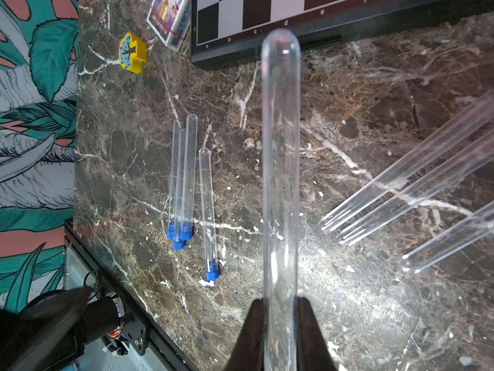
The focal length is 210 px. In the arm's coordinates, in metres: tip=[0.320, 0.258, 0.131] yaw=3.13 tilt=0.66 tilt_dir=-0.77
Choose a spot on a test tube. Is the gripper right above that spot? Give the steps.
Test tube: pixel (490, 103)
Where the gripper would land: (339, 245)
Gap right in the image ≈ 0.101 m
Gap up in the image ≈ 0.105 m
Image right, in the arm's axes = (cos(yaw), sin(yaw)) = (cos(3.13), sin(3.13)) = (-1.000, 0.012)
Image up, in the arm's axes = (-sin(yaw), cos(yaw)) = (-0.012, -1.000)
Move = gap right × image right + gap up × image up = 0.101 × (-1.000, 0.012) + 0.105 × (-0.012, -1.000) = (-0.102, -0.104) m
Goal = tip + move = (0.320, 0.258) + (-0.102, -0.104) = (0.218, 0.154) m
Distance to move = √((-0.102)² + (-0.104)²) = 0.146 m
Lined up (within 0.02 m)? 0.146 ≥ 0.02, so no
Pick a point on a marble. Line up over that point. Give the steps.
Marble: pixel (486, 313)
Where the gripper would land: (339, 245)
Gap right in the image ≈ 0.104 m
Gap up in the image ≈ -0.033 m
Image right, in the arm's axes = (cos(yaw), sin(yaw)) = (cos(3.13), sin(3.13)) = (-1.000, 0.012)
Image up, in the arm's axes = (-sin(yaw), cos(yaw)) = (-0.012, -1.000)
Move = gap right × image right + gap up × image up = 0.104 × (-1.000, 0.012) + (-0.033) × (-0.012, -1.000) = (-0.104, 0.034) m
Goal = tip + move = (0.320, 0.258) + (-0.104, 0.034) = (0.216, 0.292) m
Distance to move = √((-0.104)² + 0.034²) = 0.109 m
Already lined up (within 0.02 m)? 0.109 ≥ 0.02, so no
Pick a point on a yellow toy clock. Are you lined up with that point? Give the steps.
Yellow toy clock: pixel (132, 47)
Where the gripper would land: (339, 245)
Gap right in the image ≈ -0.304 m
Gap up in the image ≈ 0.246 m
Image right, in the arm's axes = (cos(yaw), sin(yaw)) = (cos(3.13), sin(3.13)) = (-1.000, 0.012)
Image up, in the arm's axes = (-sin(yaw), cos(yaw)) = (-0.012, -1.000)
Move = gap right × image right + gap up × image up = -0.304 × (-1.000, 0.012) + 0.246 × (-0.012, -1.000) = (0.301, -0.250) m
Goal = tip + move = (0.320, 0.258) + (0.301, -0.250) = (0.621, 0.008) m
Distance to move = √(0.301² + (-0.250)²) = 0.391 m
Lined up (within 0.02 m)? 0.391 ≥ 0.02, so no
